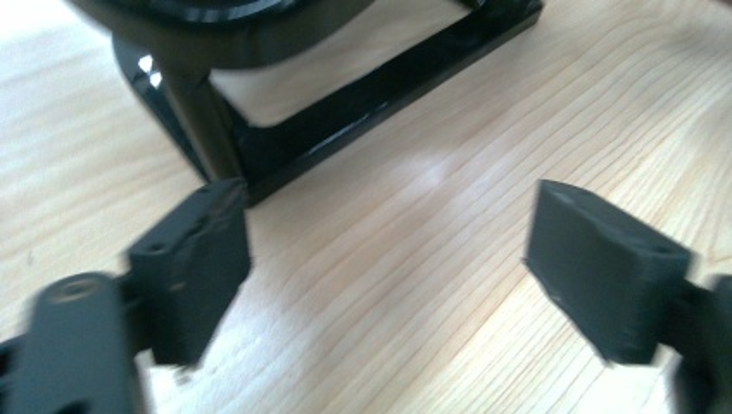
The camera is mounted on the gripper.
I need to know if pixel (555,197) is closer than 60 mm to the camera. No.
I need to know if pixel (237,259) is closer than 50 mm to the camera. No.
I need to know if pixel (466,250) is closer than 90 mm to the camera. No.
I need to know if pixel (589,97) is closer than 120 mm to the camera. No.
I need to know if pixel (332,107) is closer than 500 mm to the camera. Yes.
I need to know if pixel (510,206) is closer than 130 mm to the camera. No.
